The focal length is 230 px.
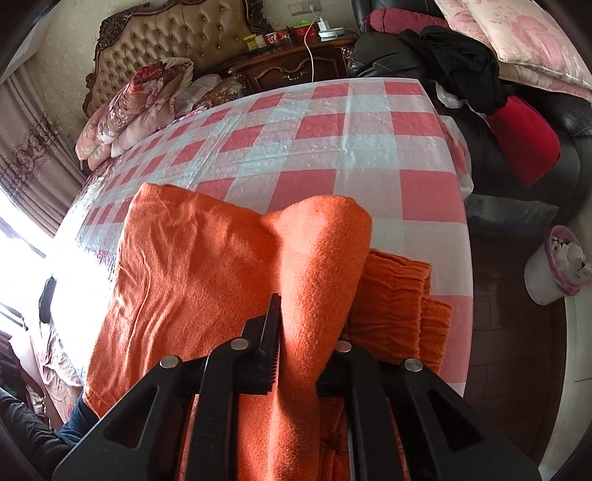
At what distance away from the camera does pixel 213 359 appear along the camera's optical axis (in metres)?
0.065

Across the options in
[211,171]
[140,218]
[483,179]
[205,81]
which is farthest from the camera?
[205,81]

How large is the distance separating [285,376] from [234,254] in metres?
0.107

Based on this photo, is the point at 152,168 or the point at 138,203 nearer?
the point at 138,203

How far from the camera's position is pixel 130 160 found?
0.498m

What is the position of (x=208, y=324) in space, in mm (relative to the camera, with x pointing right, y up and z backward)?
(-63, -53, -146)

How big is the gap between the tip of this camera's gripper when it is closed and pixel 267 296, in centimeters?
2.6

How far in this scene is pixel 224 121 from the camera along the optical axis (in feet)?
1.184

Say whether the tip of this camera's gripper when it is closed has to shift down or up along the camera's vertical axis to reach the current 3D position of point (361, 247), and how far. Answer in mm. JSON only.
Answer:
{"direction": "up", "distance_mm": 37}

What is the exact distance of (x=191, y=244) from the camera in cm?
17.4

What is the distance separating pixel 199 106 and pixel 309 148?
107.8 cm

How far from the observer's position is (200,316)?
0.492 ft

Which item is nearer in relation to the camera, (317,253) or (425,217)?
(317,253)

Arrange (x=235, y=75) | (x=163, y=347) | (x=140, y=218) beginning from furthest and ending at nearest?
(x=235, y=75), (x=140, y=218), (x=163, y=347)

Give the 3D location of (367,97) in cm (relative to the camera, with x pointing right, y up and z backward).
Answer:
(10.0, 21.8, -27.2)

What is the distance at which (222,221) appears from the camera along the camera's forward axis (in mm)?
174

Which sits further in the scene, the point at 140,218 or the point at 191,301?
the point at 140,218

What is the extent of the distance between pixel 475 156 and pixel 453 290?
0.492 metres

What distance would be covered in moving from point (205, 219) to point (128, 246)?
107 mm

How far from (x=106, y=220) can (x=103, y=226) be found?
0.019 meters

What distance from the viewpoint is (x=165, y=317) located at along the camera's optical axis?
15.8 cm

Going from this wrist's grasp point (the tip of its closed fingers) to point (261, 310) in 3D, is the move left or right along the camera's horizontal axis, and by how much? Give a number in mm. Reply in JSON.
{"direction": "left", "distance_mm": 24}

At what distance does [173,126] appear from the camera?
1.573 feet

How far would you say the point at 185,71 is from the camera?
0.968m

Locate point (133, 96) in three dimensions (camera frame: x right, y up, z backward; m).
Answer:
(-0.827, 0.761, -0.745)

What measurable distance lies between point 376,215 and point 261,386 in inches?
5.83

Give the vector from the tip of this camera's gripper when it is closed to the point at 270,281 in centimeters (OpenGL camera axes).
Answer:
(-1.9, 1.5, -1.8)
